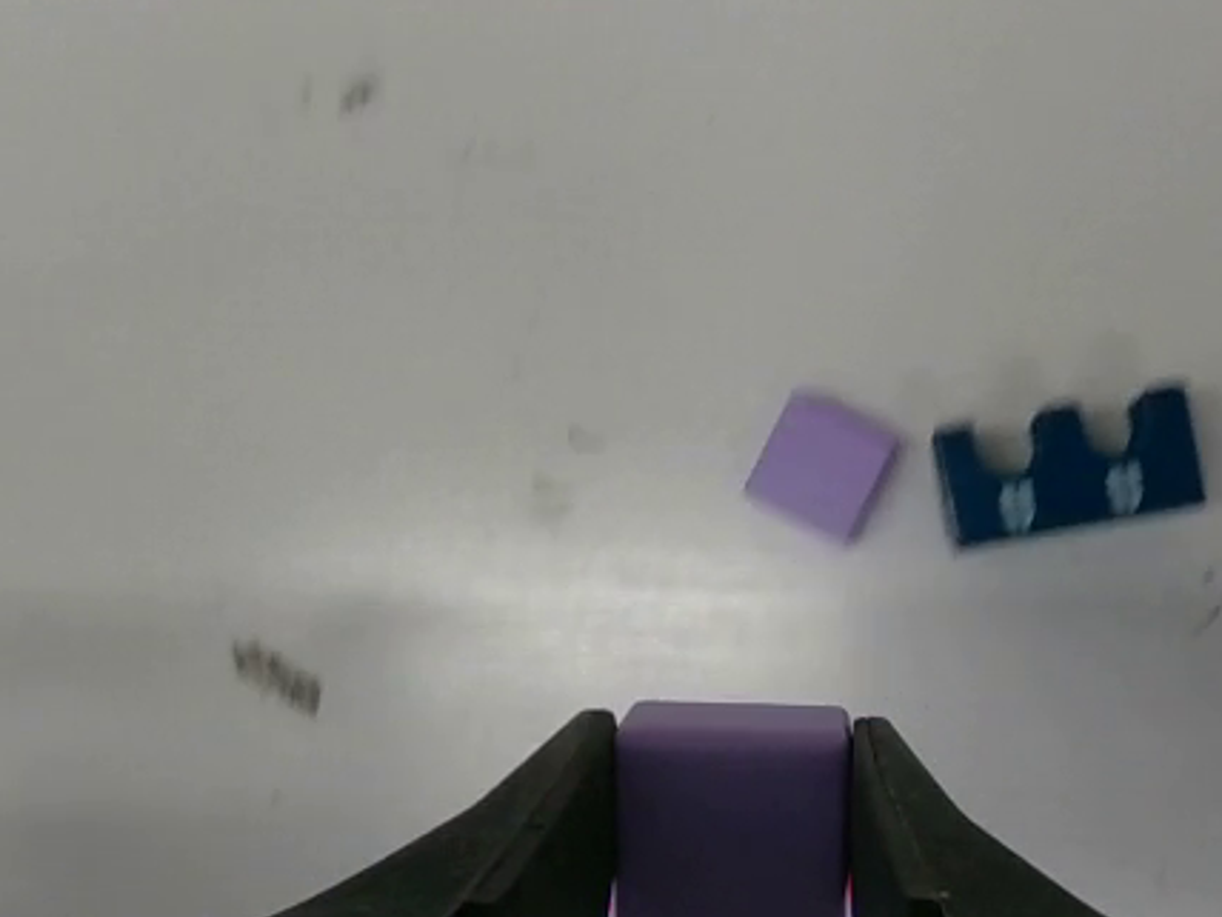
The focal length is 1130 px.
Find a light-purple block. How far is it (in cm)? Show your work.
Location: (823, 464)
Opposite edges: (796, 519), (851, 409)
Apparent size = sqrt((851 - 796)^2 + (519 - 409)^2) = 123 px
Real size: about 3.2 cm
Depth = focal length * real size / apparent size = 1130 * 3.2 / 123 = 29.4 cm
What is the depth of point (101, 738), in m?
0.332
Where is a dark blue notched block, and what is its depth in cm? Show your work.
Location: (1072, 489)
Opposite edges: (944, 491), (1193, 443)
Apparent size = sqrt((1193 - 944)^2 + (491 - 443)^2) = 254 px
Real size: about 6.2 cm
Depth = focal length * real size / apparent size = 1130 * 6.2 / 254 = 27.6 cm
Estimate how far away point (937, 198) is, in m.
0.291
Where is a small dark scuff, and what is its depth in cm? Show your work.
Location: (258, 664)
Opposite edges: (233, 651), (317, 700)
Apparent size = sqrt((317 - 233)^2 + (700 - 651)^2) = 97 px
Real size: about 2.9 cm
Depth = focal length * real size / apparent size = 1130 * 2.9 / 97 = 33.8 cm
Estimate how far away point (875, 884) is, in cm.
10.2
